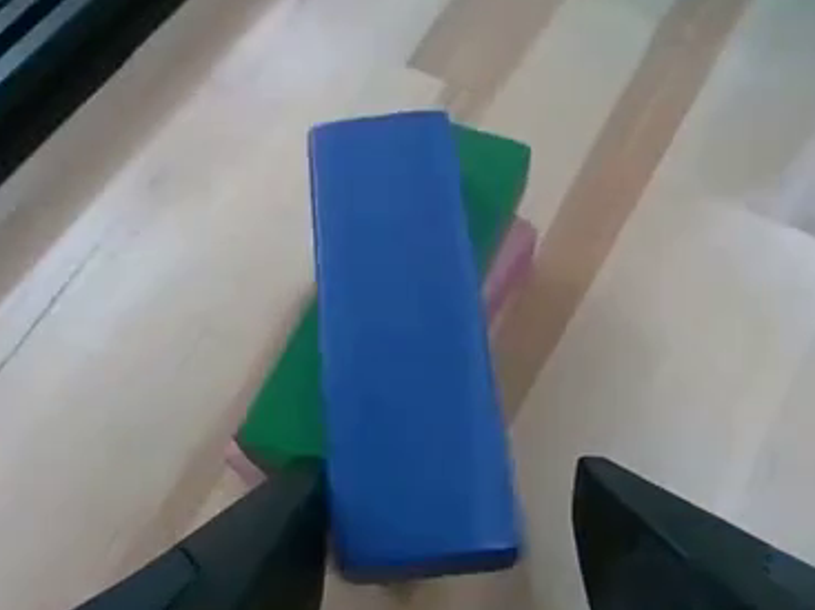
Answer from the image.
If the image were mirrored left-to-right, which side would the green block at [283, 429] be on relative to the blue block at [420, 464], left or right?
Right.
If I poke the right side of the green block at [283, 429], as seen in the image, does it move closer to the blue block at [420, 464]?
No.
